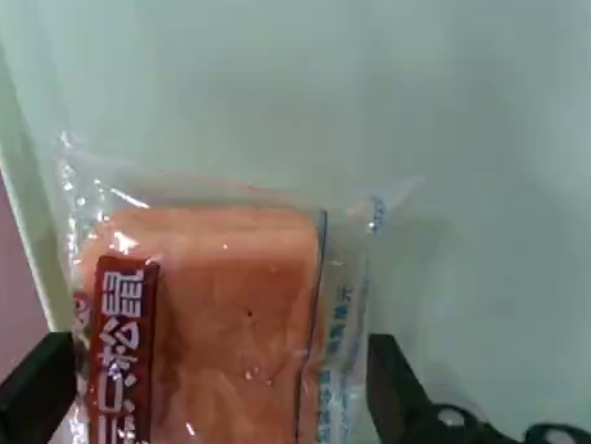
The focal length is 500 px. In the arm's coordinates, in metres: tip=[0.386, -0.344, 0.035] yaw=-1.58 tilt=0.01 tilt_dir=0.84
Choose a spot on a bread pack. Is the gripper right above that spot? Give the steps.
Bread pack: pixel (210, 340)
Where the gripper would land: (223, 341)
Error right in the image ≈ -0.003 m
Error up in the image ≈ 0.006 m
Image right, in the arm's axes = (cos(yaw), sin(yaw)) = (cos(-1.58), sin(-1.58)) = (-0.009, -1.000)
Image up, in the arm's axes = (-sin(yaw), cos(yaw)) = (1.000, -0.009)
Move = error right × image right + error up × image up = -0.003 × (-0.009, -1.000) + 0.006 × (1.000, -0.009) = (0.006, 0.003) m
Target = tip + move = (0.386, -0.344) + (0.006, 0.003) = (0.392, -0.341) m
Distance to move = √(0.006² + 0.003²) = 0.007 m
Lined up (within 0.02 m)? 0.007 < 0.02, so yes
